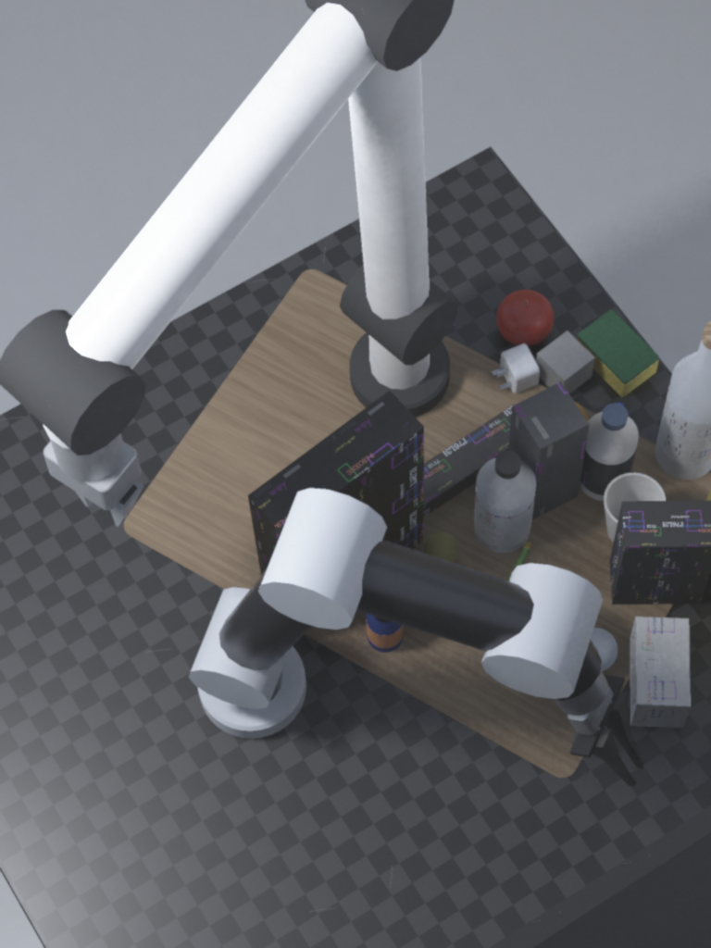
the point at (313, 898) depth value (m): 2.4
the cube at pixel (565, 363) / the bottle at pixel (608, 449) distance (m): 0.2
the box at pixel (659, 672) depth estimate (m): 2.4
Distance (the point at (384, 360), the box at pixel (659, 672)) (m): 0.5
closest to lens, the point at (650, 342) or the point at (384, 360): point at (384, 360)
